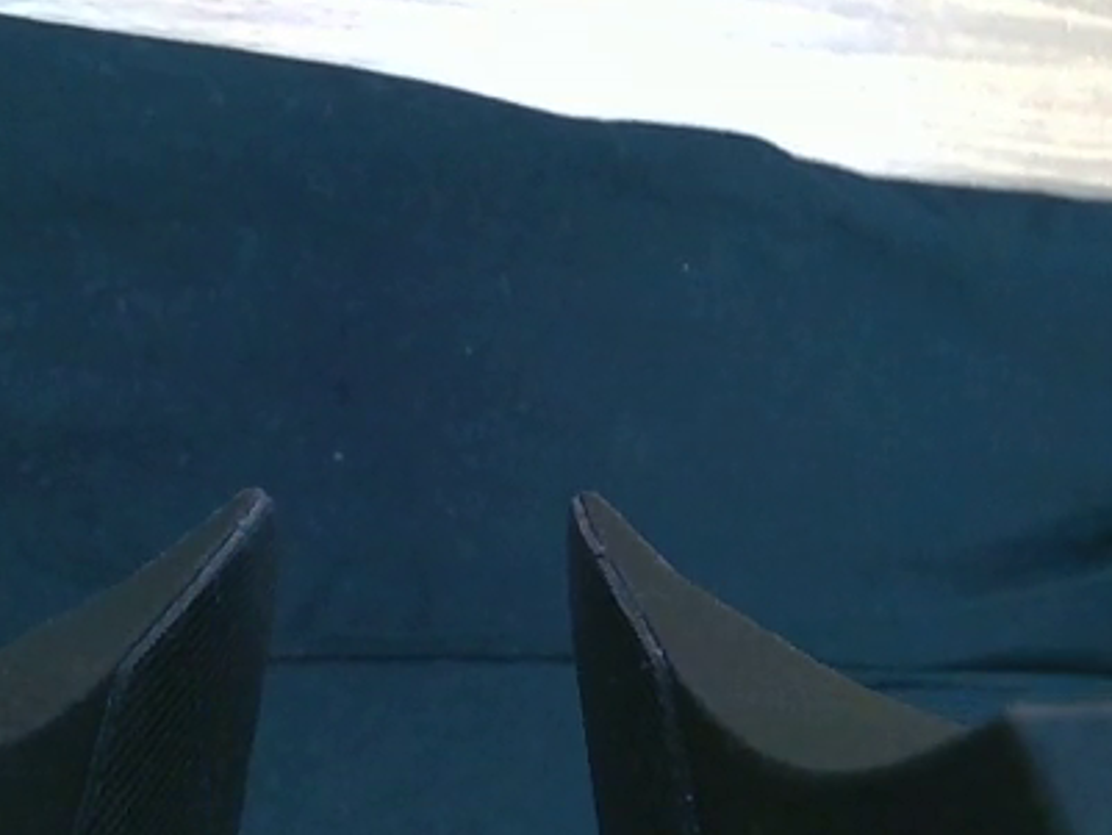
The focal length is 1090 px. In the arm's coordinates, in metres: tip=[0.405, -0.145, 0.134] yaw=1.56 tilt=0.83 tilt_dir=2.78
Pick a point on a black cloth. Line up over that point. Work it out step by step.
Black cloth: at (994, 445)
Where the gripper would land: (267, 410)
Error right in the image ≈ 0.219 m
Error up in the image ≈ -0.022 m
Image right, in the arm's axes = (cos(yaw), sin(yaw)) = (cos(1.56), sin(1.56)) = (0.011, 1.000)
Image up, in the arm's axes = (-sin(yaw), cos(yaw)) = (-1.000, 0.011)
Move = error right × image right + error up × image up = 0.219 × (0.011, 1.000) + (-0.022) × (-1.000, 0.011) = (0.024, 0.219) m
Goal = tip + move = (0.405, -0.145) + (0.024, 0.219) = (0.429, 0.074) m
Distance to move = √(0.024² + 0.219²) = 0.220 m
Lined up before the move (within 0.02 m)? 0.220 ≥ 0.02, so no
